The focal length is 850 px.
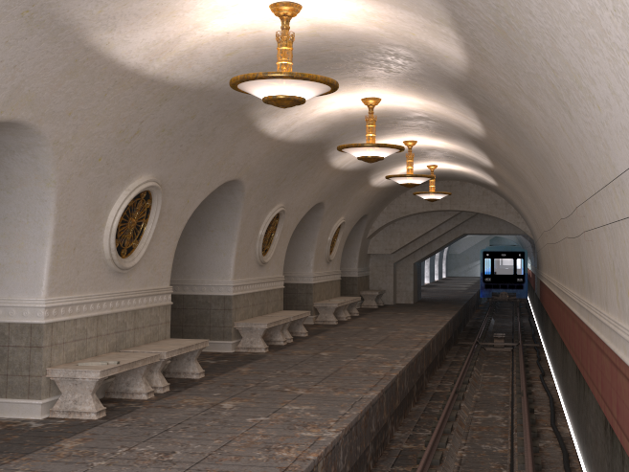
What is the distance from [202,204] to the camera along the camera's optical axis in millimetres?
14500

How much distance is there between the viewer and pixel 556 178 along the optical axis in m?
8.89

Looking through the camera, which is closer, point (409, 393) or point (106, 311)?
point (106, 311)

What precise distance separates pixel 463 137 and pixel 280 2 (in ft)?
25.1

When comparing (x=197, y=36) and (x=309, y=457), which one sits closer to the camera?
(x=309, y=457)

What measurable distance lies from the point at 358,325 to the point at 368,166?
382 cm

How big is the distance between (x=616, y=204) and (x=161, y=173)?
666cm

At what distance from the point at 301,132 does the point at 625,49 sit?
10.5 m

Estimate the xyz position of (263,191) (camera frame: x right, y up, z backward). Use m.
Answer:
(-0.89, 0.78, -14.95)

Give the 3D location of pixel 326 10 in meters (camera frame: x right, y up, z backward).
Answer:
(0.12, 2.12, -7.85)

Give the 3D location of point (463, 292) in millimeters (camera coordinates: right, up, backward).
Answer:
(6641, -2505, -37649)

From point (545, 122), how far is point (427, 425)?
25.7 feet

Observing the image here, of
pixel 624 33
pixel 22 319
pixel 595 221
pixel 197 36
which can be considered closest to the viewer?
pixel 624 33

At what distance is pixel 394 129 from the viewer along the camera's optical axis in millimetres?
15579

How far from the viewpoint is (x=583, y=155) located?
238 inches

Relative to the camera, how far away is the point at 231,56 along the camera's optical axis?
360 inches

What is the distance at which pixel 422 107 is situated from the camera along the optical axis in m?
12.7

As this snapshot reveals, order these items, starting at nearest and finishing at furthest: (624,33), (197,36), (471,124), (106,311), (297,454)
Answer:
1. (624,33)
2. (297,454)
3. (197,36)
4. (106,311)
5. (471,124)

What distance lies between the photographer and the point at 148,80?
28.5 ft

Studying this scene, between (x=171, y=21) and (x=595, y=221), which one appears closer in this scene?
(x=595, y=221)

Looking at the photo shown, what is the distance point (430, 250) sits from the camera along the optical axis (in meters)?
29.0

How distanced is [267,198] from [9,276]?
679cm

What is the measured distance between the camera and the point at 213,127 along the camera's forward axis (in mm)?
11046
